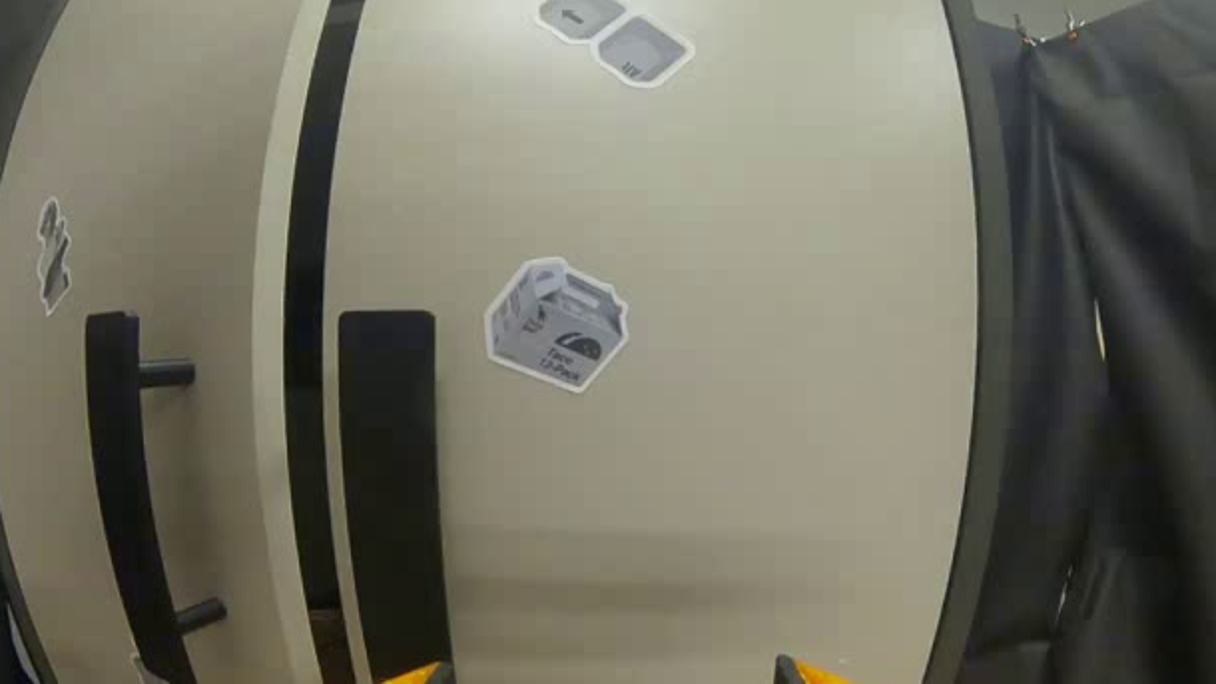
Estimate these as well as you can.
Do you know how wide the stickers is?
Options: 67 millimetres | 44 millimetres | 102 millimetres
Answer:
44 millimetres
